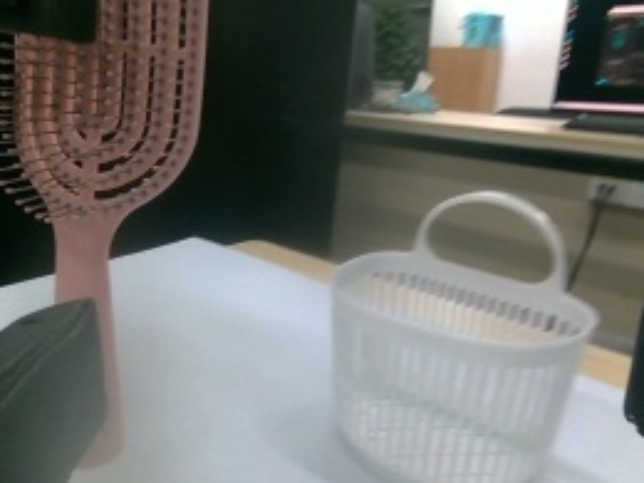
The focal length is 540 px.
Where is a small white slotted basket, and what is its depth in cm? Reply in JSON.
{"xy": [461, 338], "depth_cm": 24.1}
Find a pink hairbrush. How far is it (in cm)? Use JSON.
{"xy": [92, 105], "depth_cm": 19.4}
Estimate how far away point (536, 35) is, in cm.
388.3
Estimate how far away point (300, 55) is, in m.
1.296
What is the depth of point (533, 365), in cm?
24.3
